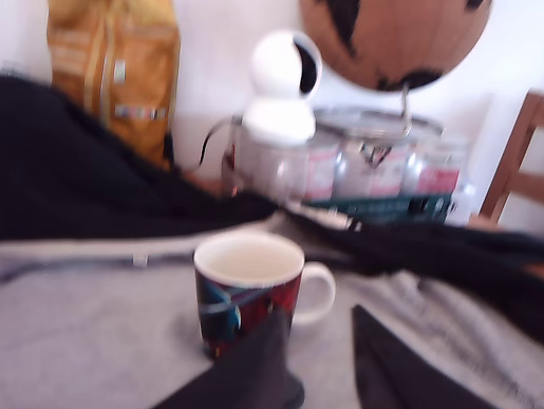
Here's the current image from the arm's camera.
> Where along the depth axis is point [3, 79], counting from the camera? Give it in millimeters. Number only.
453
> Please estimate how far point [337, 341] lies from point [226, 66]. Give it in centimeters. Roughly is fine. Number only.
50
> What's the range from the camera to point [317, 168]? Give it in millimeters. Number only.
528
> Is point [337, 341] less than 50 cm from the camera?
yes
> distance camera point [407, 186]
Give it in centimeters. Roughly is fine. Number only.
61
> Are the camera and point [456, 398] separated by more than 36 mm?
yes
